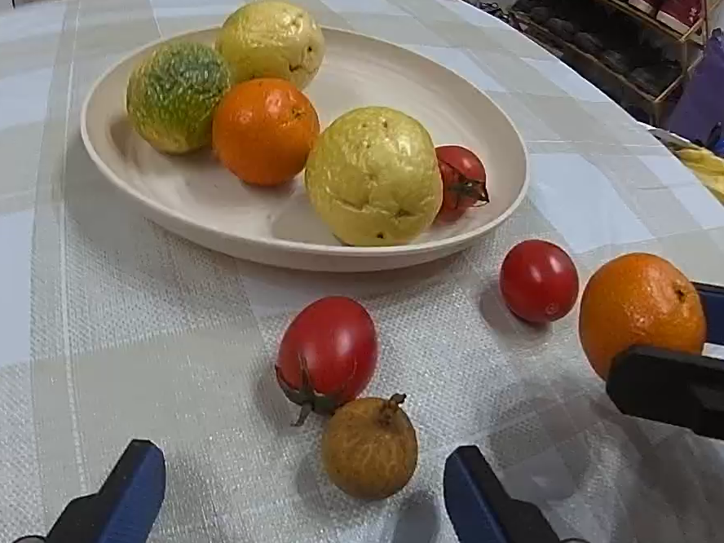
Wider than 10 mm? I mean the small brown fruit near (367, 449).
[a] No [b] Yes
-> b
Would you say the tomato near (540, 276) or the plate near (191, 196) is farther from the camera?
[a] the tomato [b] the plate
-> b
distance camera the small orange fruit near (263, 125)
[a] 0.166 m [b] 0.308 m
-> a
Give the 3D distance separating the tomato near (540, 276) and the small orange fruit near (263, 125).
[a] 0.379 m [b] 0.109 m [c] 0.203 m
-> b
